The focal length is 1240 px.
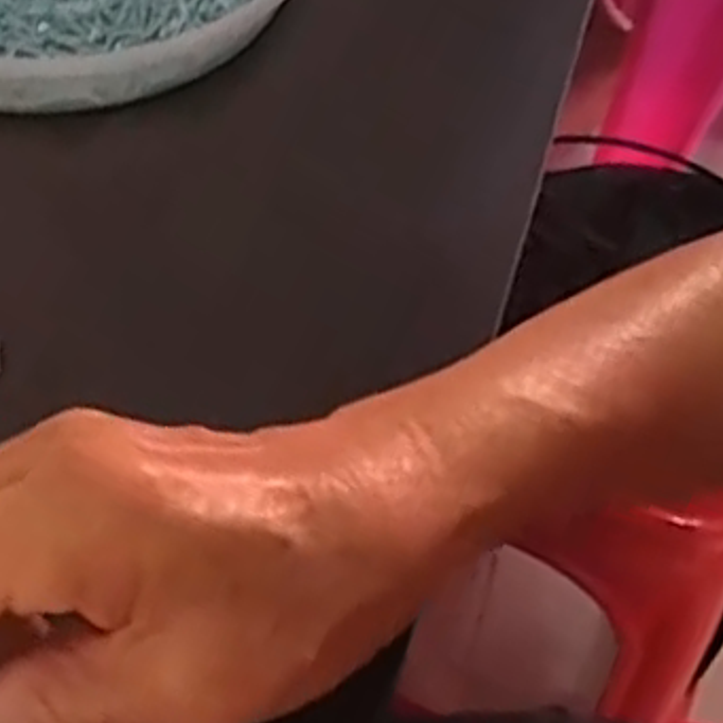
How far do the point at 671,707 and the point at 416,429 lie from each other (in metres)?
0.615

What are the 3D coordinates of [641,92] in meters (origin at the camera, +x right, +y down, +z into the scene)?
(0.353, -0.340, 1.561)

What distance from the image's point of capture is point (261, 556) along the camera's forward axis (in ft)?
0.782

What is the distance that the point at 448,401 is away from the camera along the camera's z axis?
287 millimetres

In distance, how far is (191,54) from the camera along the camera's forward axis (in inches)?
17.01

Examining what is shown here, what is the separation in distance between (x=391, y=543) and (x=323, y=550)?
0.016 meters

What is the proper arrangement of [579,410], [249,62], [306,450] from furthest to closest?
[249,62]
[579,410]
[306,450]

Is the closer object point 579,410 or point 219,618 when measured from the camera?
point 219,618

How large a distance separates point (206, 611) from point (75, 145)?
9.50 inches

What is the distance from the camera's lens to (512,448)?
277mm

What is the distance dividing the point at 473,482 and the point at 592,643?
1.864 feet

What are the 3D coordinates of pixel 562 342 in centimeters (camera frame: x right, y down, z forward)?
(5.0, -0.5, 31.5)

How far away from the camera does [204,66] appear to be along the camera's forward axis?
43.7 centimetres

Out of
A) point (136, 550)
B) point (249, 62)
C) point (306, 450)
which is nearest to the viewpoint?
point (136, 550)

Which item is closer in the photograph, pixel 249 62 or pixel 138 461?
pixel 138 461

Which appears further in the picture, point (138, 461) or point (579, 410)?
point (579, 410)

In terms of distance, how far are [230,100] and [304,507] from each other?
0.238 meters

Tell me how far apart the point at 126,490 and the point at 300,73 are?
261 millimetres

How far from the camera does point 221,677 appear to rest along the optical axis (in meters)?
0.240

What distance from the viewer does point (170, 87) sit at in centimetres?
43.6

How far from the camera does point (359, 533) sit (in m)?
0.251

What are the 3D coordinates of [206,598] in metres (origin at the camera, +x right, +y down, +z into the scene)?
(-0.029, 0.043, 0.234)

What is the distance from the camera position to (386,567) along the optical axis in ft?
0.835
